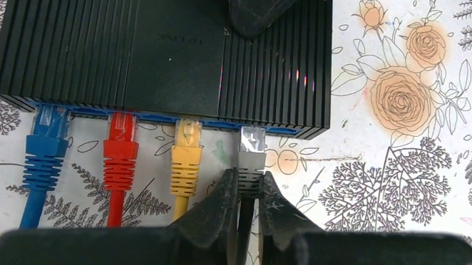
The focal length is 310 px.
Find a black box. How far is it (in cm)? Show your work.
Pixel: (118, 42)
Edge pixels: (1, 30), (330, 63)
Size in pixels = sqrt((330 - 1)^2 + (63 - 30)^2) = 331 px
Real size ≈ 13.7 cm
Distance from the camera = focal length * real size / size in pixels = 310 * 13.7 / 331 = 12.8 cm
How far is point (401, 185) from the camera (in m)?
0.17
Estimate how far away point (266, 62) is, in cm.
13.8
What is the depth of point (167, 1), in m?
0.14
